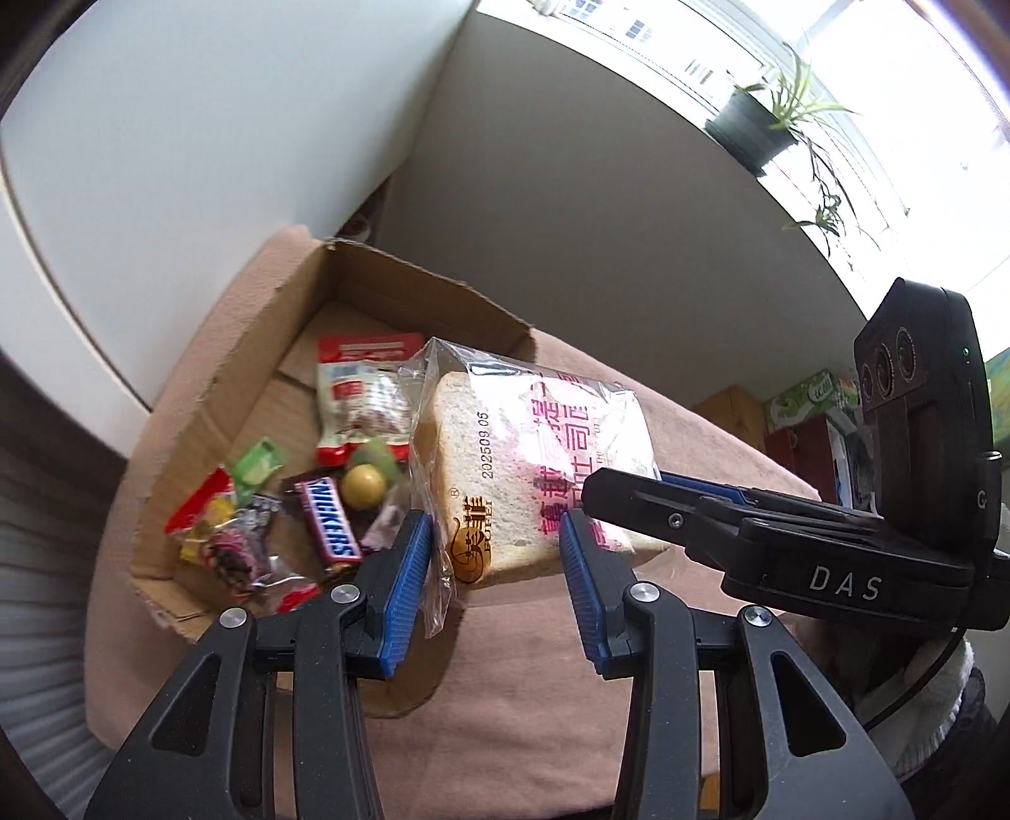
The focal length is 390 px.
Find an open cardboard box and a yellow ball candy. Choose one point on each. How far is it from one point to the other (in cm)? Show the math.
Open cardboard box: at (417, 283), depth: about 24.9 cm
Yellow ball candy: at (365, 485), depth: about 21.1 cm
Offset in the image plane: about 13.2 cm
Depth offset = 24.9 - 21.1 = 3.8 cm
Total distance = sqrt(offset in the image plane^2 + depth offset^2) = sqrt(13.2^2 + 3.8^2) = 13.7 cm
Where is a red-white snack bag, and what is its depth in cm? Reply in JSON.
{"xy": [363, 390], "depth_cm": 23.8}
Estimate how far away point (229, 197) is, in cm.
19.0
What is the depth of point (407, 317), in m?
0.275
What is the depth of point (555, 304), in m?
0.834
